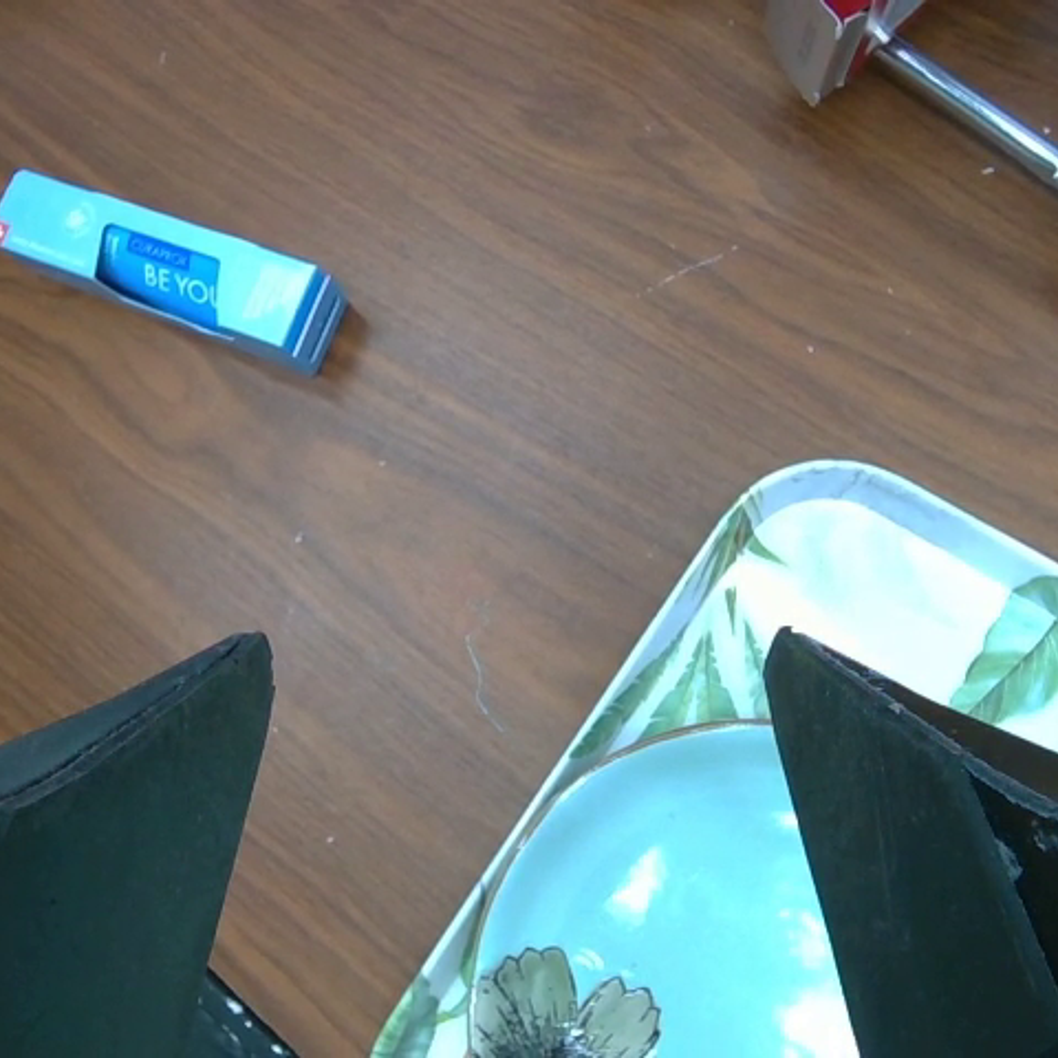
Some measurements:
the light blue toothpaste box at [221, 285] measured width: 4 cm
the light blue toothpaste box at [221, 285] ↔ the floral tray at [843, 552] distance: 27 cm
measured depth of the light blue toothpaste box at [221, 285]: 35 cm
